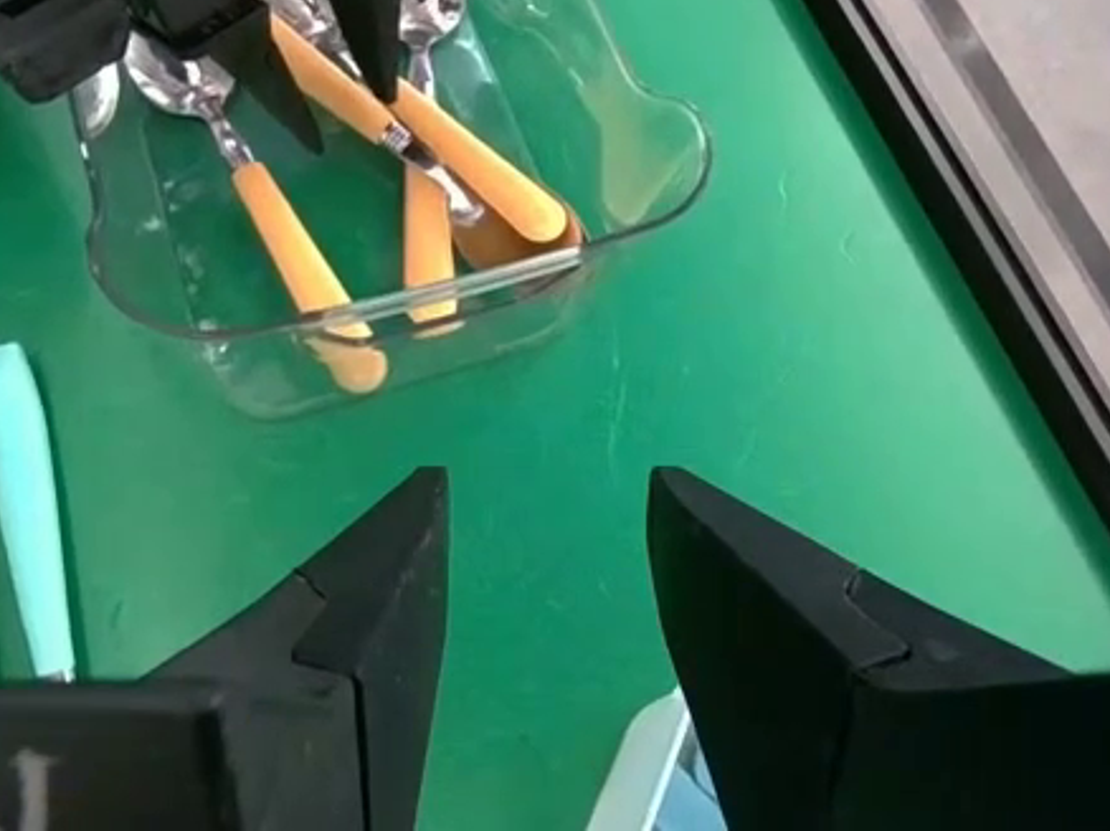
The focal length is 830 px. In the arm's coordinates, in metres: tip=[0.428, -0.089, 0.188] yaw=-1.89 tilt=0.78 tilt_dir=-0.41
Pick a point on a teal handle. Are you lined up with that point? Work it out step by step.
Teal handle: at (13, 426)
Spot straight below the gripper: (466, 648)
Error right in the image ≈ -0.152 m
Error up in the image ≈ 0.065 m
Image right, in the arm's axes = (cos(yaw), sin(yaw)) = (cos(-1.89), sin(-1.89)) = (-0.314, -0.949)
Image up, in the arm's axes = (-sin(yaw), cos(yaw)) = (0.949, -0.314)
Move = error right × image right + error up × image up = -0.152 × (-0.314, -0.949) + 0.065 × (0.949, -0.314) = (0.109, 0.124) m
Goal = tip + move = (0.428, -0.089) + (0.109, 0.124) = (0.537, 0.035) m
Length of the move = √(0.109² + 0.124²) = 0.165 m
Lined up (within 0.02 m)? 0.165 ≥ 0.02, so no
